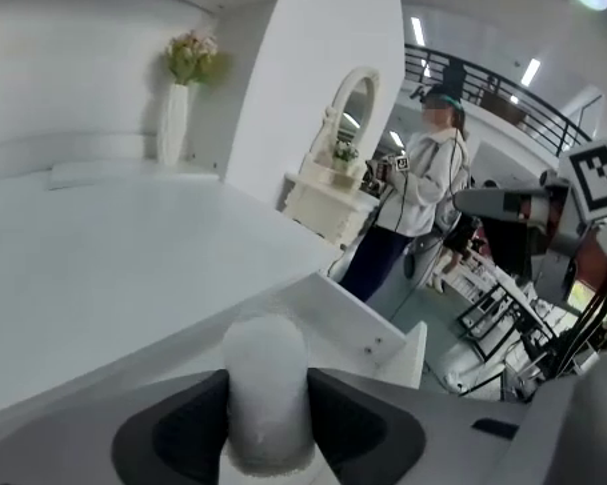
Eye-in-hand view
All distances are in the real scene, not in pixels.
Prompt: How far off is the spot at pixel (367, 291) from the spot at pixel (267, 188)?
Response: Straight line: 88.7 centimetres.

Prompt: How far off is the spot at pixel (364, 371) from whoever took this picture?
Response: Roughly 31.1 centimetres from the viewpoint.

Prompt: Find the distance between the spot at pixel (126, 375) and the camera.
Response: It's roughly 14.7 centimetres from the lens.

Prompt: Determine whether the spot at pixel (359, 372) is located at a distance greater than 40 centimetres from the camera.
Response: no

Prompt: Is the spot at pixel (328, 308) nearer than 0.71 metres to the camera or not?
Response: yes

